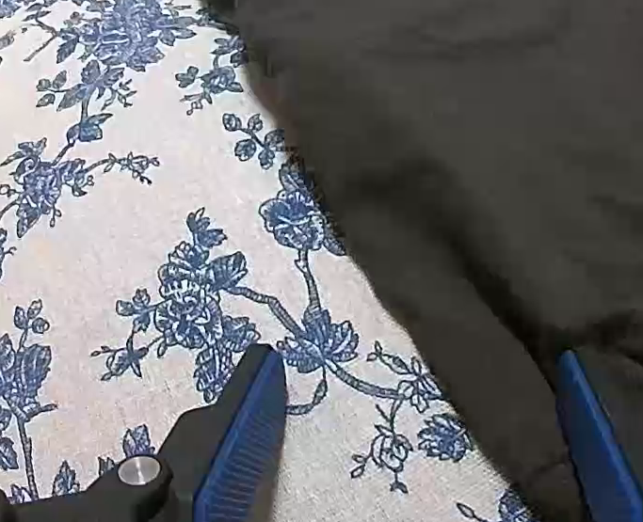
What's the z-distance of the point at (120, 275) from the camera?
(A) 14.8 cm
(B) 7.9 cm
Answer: A
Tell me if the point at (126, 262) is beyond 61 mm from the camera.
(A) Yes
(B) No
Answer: A
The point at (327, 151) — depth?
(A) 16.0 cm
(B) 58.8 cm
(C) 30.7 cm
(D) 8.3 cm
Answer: A
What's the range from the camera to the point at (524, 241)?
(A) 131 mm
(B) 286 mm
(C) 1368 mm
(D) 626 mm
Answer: A
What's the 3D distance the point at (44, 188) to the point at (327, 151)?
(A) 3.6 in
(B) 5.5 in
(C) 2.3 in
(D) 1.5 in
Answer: A
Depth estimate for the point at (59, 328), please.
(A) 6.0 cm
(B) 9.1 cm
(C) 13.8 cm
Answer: C
